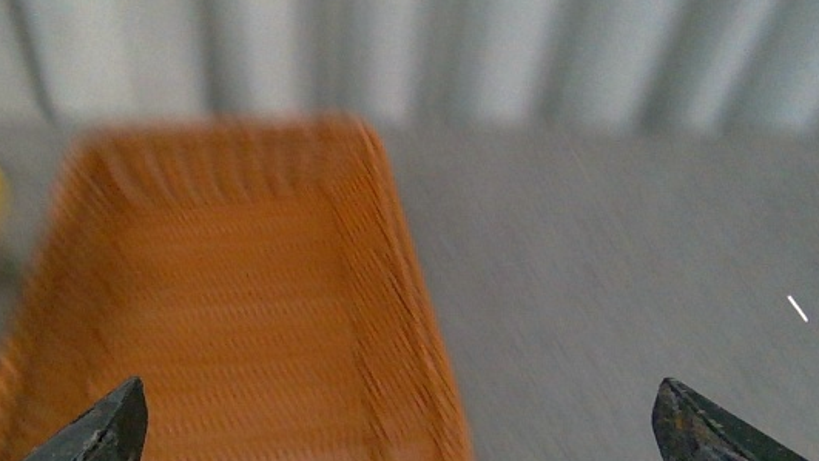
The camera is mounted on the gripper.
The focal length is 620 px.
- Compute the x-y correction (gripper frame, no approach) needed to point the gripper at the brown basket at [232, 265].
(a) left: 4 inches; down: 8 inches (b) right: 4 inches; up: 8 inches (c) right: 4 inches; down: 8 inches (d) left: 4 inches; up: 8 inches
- a
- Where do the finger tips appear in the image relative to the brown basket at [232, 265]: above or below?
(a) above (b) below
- b
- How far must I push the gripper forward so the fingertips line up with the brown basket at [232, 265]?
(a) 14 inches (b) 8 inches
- a
